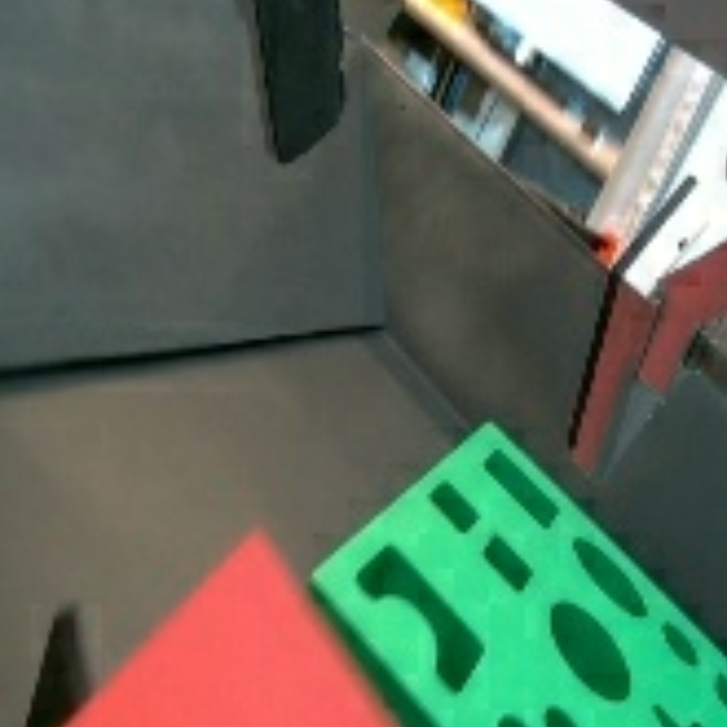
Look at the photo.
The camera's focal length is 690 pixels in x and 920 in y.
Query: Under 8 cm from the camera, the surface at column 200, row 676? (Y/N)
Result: N
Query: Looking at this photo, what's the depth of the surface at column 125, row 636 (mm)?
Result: 305 mm
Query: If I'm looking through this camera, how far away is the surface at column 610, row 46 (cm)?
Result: 141.0 cm
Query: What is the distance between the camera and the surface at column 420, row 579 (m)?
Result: 0.344 m
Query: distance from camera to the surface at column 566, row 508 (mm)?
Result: 465 mm
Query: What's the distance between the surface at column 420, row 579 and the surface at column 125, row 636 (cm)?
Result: 13.9 cm
